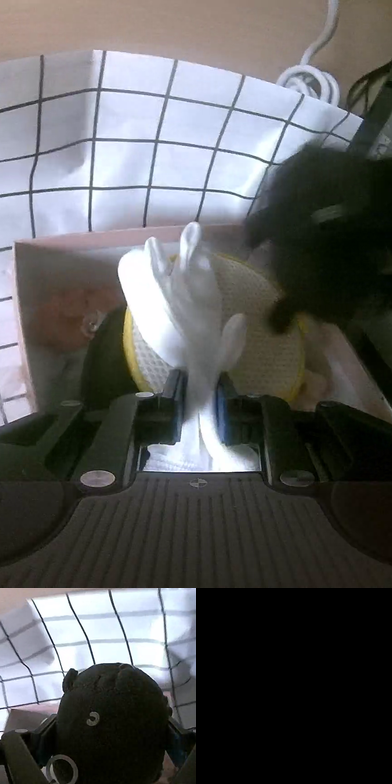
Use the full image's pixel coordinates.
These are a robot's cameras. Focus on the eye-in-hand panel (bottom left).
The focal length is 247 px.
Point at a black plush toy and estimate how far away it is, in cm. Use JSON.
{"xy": [111, 729], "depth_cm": 10.3}
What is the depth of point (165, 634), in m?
0.242
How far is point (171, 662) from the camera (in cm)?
27.0
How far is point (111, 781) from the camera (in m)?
0.098
